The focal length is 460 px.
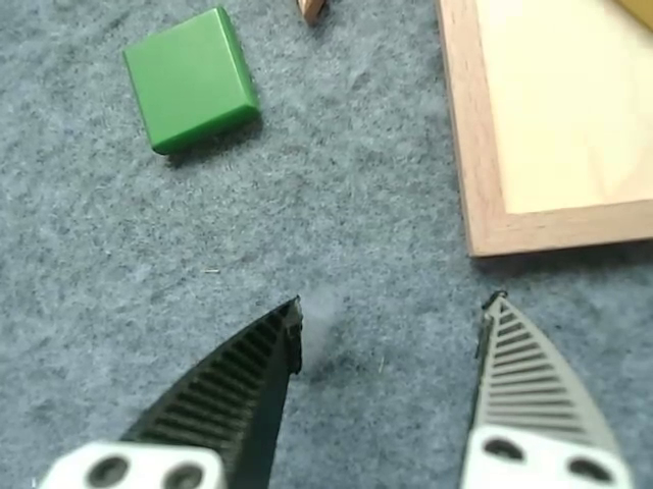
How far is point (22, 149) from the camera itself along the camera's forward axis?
161 mm

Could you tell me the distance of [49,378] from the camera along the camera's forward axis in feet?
0.498

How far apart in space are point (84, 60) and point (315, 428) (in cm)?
14.4

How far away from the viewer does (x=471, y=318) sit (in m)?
0.128

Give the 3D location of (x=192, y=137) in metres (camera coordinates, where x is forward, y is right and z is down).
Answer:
(0.140, -0.041, -0.032)

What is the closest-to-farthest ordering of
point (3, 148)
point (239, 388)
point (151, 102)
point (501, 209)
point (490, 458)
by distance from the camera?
1. point (490, 458)
2. point (239, 388)
3. point (501, 209)
4. point (151, 102)
5. point (3, 148)

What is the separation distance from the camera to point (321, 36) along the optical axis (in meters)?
0.143

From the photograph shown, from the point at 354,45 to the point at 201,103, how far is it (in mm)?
50

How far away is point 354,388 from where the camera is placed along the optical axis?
13.3 centimetres

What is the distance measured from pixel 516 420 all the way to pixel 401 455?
0.059 meters

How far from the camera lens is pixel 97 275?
15.1 centimetres

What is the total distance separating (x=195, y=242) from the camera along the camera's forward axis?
0.145 m

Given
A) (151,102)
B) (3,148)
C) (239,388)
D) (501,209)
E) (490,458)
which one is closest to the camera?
(490,458)

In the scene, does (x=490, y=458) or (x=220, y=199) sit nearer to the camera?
(x=490, y=458)

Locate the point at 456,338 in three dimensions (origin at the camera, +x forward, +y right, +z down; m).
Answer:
(0.128, 0.036, 0.027)

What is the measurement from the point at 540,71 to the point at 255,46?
0.085 m

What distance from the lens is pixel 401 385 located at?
0.130 m

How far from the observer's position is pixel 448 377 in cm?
12.8

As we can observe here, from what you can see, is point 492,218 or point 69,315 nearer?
point 492,218

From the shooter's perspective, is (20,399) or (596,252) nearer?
(596,252)

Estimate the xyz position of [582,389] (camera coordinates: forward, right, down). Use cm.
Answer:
(8.3, 4.6, 2.6)

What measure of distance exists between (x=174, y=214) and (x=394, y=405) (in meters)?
0.089

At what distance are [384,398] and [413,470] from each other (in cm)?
2.0
